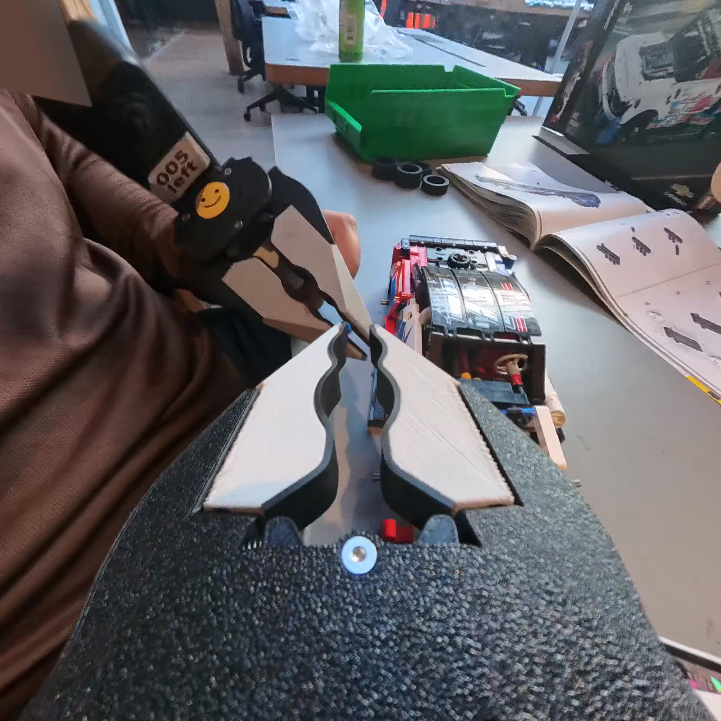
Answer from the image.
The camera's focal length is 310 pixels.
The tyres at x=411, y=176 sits 47.9cm from the camera.
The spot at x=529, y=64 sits 276.9cm from the camera.
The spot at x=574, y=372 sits 27.3cm from the camera.
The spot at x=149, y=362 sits 20.3cm from the camera.
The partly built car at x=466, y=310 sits 21.1cm from the camera.
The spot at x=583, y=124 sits 65.9cm from the camera.
